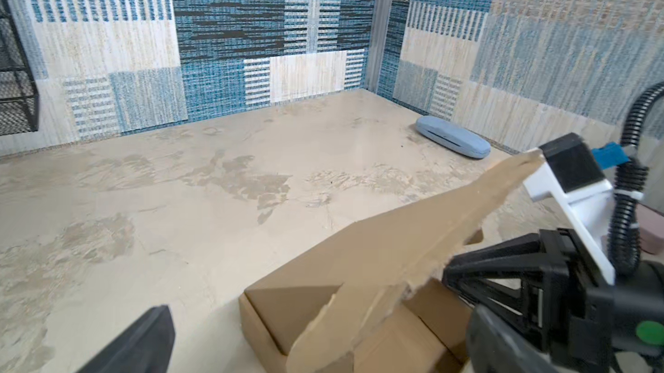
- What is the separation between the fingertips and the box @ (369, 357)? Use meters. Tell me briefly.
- The fingertips are 0.227 m from the box @ (369, 357).
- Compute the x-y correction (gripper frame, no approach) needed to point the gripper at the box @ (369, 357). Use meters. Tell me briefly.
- It's 0.050 m right and 0.194 m down.
